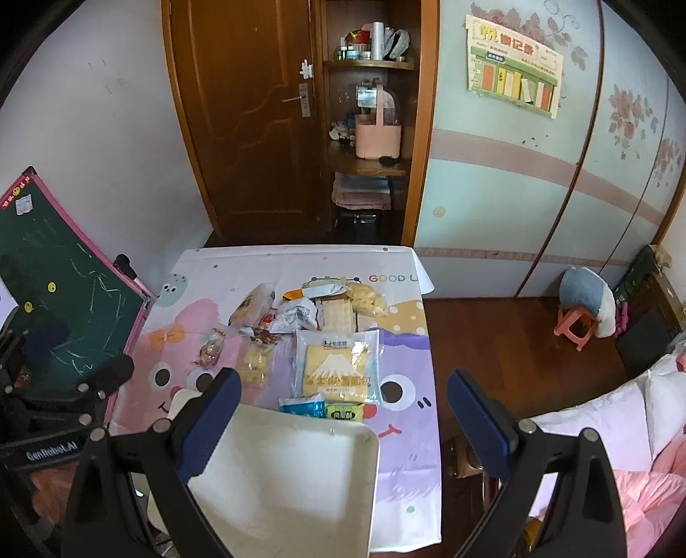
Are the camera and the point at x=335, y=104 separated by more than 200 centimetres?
No

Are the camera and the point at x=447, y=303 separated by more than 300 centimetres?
No

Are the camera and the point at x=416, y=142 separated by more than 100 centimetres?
No

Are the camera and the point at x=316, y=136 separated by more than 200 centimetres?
No

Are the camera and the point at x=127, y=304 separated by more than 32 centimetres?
Yes

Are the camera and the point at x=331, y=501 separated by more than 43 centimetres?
No

